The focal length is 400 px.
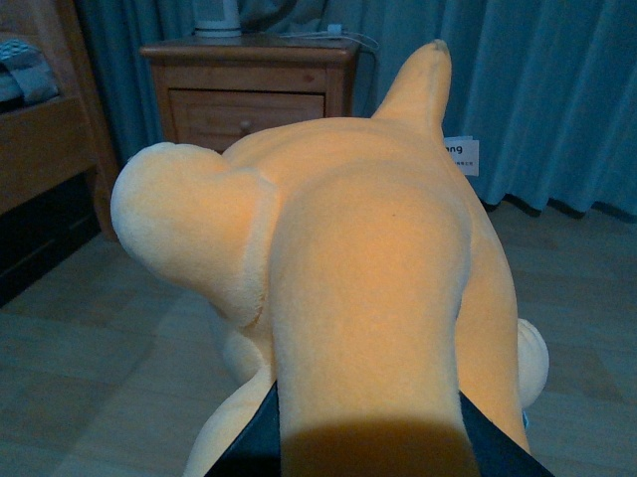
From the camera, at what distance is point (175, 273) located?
0.11m

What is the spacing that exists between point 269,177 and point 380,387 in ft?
0.23

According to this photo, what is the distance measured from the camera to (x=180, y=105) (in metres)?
0.95

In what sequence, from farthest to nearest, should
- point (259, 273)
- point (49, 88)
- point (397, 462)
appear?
point (49, 88), point (259, 273), point (397, 462)

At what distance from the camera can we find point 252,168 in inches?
4.57

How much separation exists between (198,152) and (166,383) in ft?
2.43

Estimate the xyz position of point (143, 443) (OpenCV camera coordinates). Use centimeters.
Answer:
(-29.1, 33.6, 65.4)

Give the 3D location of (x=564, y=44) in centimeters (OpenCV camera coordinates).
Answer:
(59.9, -48.4, 95.3)

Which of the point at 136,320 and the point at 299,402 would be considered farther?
the point at 136,320

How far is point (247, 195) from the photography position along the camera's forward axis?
10.7 centimetres

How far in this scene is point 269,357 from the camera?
113 millimetres

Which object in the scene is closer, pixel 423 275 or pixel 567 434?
pixel 423 275

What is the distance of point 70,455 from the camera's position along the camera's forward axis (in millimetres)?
640

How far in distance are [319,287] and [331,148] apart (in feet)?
0.19

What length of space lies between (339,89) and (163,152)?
33.19 inches

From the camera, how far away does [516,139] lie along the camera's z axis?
1.03 metres

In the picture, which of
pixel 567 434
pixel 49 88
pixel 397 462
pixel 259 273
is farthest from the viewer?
pixel 49 88

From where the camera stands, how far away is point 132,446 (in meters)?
0.65

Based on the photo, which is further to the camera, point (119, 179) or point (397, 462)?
point (119, 179)

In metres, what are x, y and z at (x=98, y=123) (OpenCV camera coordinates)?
(-0.575, -0.311, 1.025)

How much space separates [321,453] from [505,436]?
28 millimetres

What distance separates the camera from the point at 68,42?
90.9 cm

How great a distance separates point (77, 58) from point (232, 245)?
1096mm
